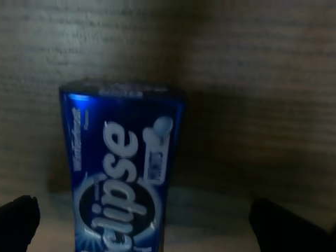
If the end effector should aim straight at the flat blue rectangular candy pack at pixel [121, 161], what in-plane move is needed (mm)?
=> Slide 8 millimeters left and 31 millimeters up.
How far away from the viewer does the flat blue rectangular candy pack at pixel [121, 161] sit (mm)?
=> Roughly 71 millimeters from the viewpoint.
